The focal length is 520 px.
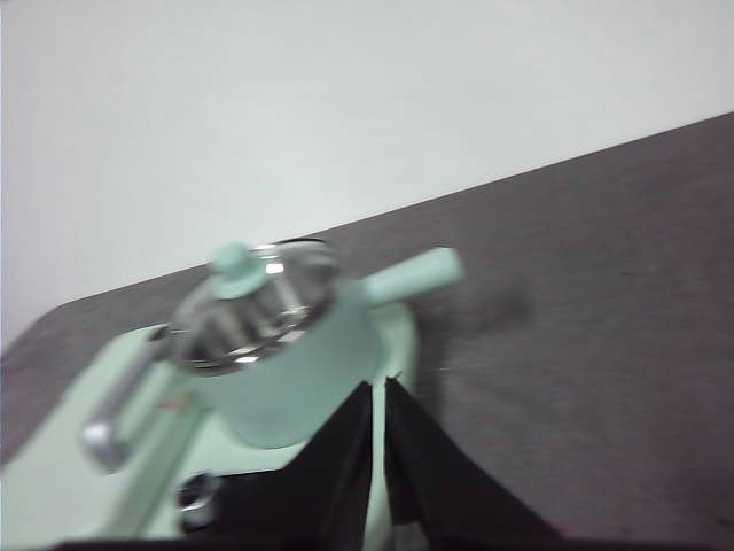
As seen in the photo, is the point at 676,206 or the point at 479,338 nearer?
the point at 479,338

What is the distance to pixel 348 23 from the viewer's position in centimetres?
68.4

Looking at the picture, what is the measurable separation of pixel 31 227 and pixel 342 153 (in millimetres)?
614

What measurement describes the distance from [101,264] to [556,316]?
85.2cm

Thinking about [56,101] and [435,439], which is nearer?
[435,439]

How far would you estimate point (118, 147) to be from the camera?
83.8 centimetres

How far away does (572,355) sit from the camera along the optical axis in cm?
43.6

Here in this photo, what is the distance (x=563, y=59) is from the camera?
66.6cm

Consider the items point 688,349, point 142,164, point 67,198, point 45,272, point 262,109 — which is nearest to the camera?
point 688,349

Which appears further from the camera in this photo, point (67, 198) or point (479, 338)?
point (67, 198)

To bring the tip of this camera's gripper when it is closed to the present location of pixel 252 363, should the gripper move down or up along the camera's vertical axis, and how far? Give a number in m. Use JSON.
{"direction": "down", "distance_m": 0.031}

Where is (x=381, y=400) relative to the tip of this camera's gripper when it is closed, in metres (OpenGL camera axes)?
(0.003, -0.067, -0.272)

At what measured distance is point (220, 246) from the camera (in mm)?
917

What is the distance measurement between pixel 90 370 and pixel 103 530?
0.247 metres

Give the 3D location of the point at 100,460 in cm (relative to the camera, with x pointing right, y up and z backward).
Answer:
(-20.4, -13.9, -38.5)

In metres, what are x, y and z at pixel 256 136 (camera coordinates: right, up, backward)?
(-0.183, 0.211, -0.792)

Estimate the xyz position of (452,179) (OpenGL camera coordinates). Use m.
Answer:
(0.115, 0.142, -0.779)

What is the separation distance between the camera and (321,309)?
369mm

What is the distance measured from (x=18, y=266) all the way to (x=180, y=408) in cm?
78.8

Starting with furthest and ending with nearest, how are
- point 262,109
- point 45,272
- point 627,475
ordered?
point 45,272
point 262,109
point 627,475

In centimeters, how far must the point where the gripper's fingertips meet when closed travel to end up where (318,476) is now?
4.4

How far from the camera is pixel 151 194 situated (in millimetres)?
878

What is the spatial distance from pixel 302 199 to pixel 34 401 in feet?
1.586

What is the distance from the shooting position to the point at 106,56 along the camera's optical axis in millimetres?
761

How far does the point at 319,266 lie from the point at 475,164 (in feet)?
1.315

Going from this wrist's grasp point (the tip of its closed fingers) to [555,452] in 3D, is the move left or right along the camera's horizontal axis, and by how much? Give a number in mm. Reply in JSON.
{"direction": "right", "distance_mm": 126}

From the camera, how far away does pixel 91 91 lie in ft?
2.603
